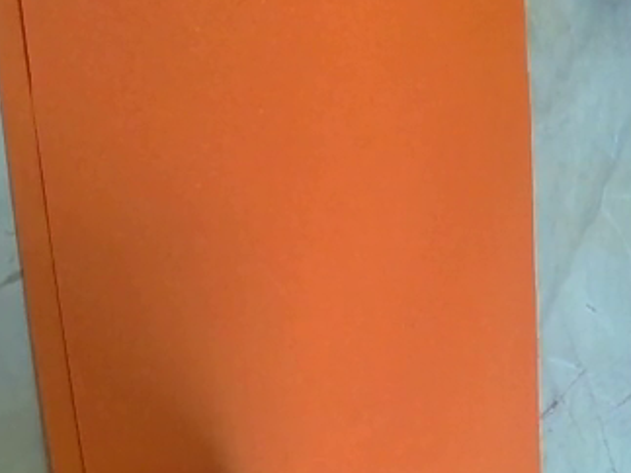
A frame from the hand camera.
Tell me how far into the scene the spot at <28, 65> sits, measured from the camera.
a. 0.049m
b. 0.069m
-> b.
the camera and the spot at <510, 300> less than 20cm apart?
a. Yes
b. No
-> a.
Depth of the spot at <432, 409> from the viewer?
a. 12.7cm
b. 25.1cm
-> a.
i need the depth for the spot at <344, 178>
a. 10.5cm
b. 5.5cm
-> a.
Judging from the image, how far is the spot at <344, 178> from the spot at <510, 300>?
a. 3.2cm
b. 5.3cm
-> b.
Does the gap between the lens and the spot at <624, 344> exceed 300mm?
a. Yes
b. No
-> b.
